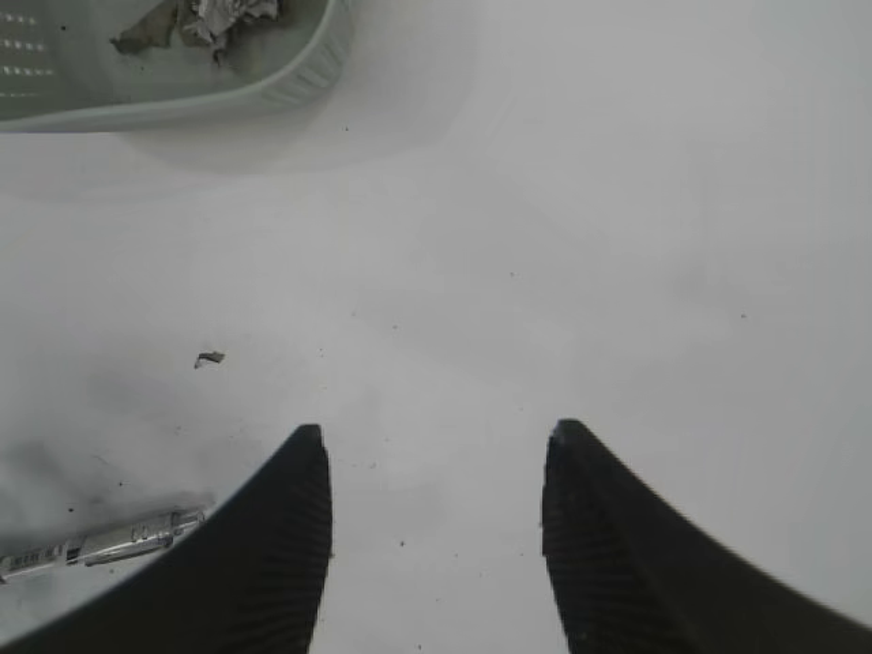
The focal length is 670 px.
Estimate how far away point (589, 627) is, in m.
0.093
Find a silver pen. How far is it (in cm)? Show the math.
Pixel: (150, 534)
Opposite edges: (97, 530), (106, 563)
Size in pixels = √((106 - 97)² + (563 - 530)²) = 34 px
Actual size ≈ 1.5 cm
Distance from the camera = focal length × actual size / size in pixels = 670 × 1.5 / 34 = 29.6 cm
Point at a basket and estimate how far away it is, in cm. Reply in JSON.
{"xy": [64, 78], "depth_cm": 28.1}
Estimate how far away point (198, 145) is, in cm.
28.9
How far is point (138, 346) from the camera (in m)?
0.300
